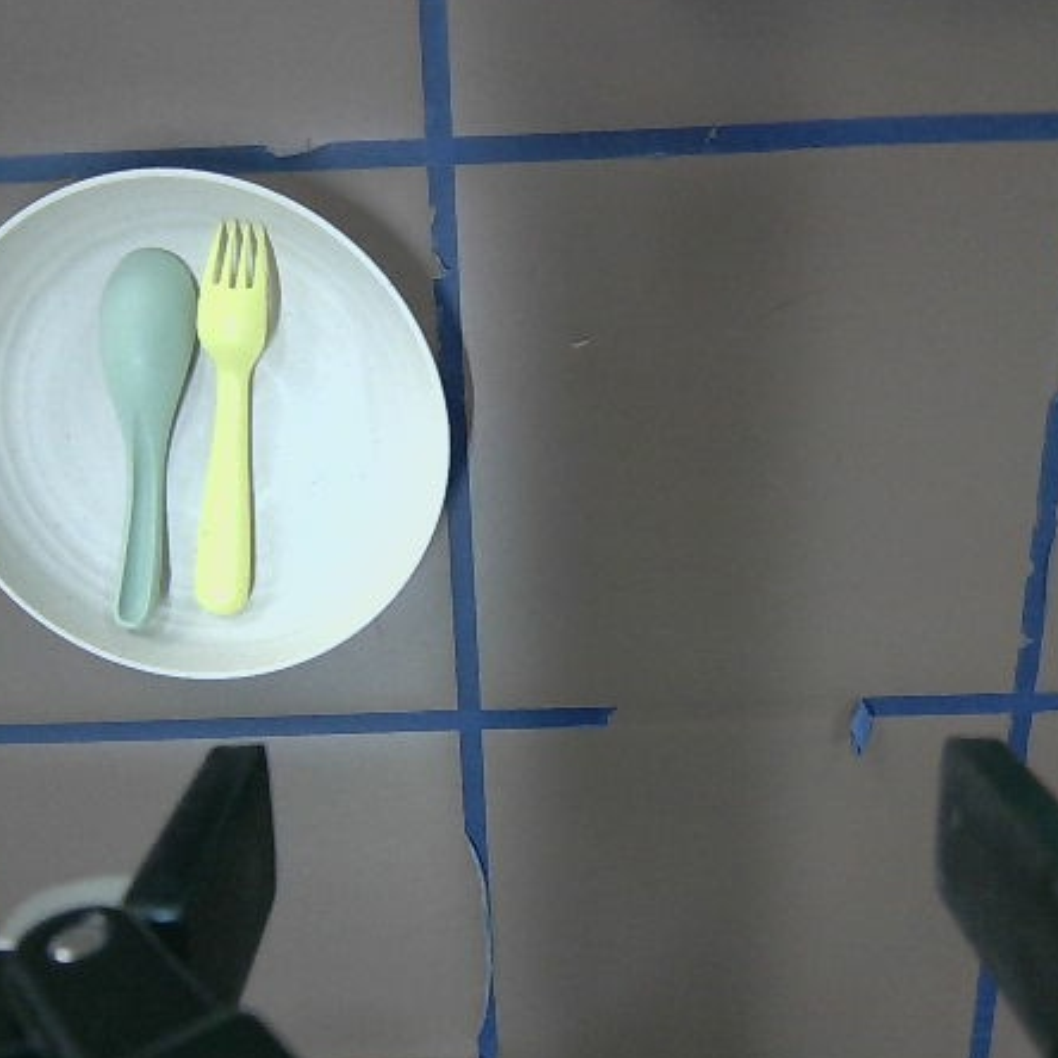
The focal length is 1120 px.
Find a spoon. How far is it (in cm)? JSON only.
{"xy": [151, 287], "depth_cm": 42.0}
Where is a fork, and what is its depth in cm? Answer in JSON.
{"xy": [241, 268], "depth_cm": 41.4}
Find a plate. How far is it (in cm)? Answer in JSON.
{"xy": [351, 430], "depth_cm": 44.4}
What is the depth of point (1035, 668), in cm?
47.4
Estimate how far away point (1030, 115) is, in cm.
40.4
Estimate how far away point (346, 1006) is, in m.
0.535
